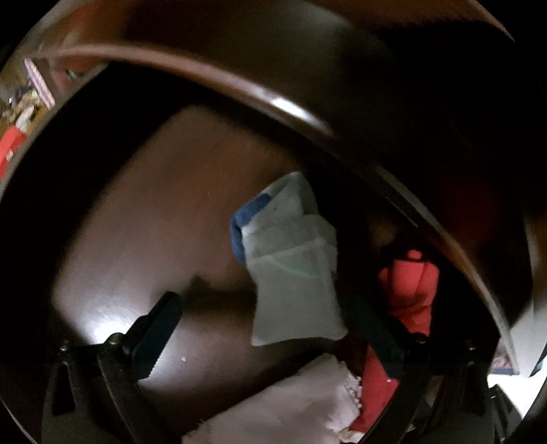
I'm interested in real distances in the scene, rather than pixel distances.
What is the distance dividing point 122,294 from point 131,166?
9.5 centimetres

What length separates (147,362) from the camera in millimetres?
69

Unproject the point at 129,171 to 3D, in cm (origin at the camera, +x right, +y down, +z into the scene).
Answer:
(-10.4, -4.6, 12.8)

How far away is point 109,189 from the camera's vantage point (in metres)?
0.122

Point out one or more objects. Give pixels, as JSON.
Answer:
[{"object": "grey folded garment", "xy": [294, 273]}]

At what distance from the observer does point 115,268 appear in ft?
0.395

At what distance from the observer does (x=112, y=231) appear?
0.122m

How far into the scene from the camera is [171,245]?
13.3 cm

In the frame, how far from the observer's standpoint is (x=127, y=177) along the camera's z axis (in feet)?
0.417

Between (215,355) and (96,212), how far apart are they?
0.139 meters

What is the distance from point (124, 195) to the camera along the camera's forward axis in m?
0.126

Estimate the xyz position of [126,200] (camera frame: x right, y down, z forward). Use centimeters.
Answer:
(-10.4, -2.4, 12.7)

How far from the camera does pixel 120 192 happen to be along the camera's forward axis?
12.5 cm
